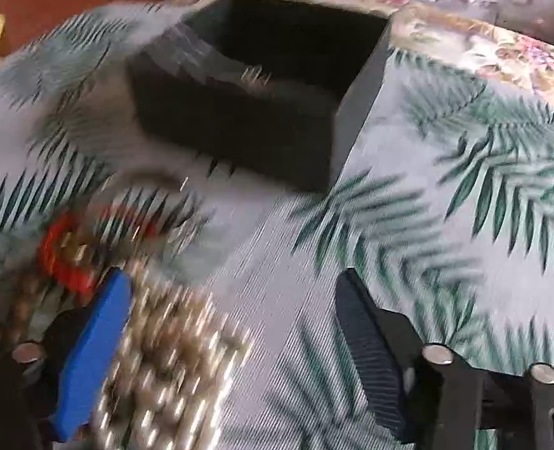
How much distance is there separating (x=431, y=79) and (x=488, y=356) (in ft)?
0.723

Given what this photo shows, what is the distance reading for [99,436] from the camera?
121 mm

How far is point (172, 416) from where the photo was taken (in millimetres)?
122

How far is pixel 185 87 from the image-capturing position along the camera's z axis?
187 mm

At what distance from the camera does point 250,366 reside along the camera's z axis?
15.1 centimetres

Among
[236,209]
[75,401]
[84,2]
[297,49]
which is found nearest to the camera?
[75,401]

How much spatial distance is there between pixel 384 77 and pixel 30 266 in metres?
0.276

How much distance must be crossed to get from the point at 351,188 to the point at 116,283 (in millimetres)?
142

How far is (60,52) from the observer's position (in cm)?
33.0

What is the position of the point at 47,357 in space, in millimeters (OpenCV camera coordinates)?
(-49, 31, 72)

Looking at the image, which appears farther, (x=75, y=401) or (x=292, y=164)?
(x=292, y=164)

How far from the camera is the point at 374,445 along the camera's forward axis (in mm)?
129

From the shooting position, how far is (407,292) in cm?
17.1

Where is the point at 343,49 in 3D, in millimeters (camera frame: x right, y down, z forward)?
(49, -120, 251)

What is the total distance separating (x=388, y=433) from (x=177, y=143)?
0.192m

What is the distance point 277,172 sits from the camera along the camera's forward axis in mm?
204

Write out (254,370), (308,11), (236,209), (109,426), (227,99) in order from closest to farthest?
(109,426)
(254,370)
(227,99)
(236,209)
(308,11)

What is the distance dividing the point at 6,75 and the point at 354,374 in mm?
401

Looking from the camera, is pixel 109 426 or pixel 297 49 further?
pixel 297 49

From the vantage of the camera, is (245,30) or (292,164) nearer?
(292,164)

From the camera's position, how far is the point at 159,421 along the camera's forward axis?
0.122 m

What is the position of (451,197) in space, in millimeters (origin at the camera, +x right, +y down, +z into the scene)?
(99, -13, 205)

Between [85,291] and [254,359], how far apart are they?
77 mm
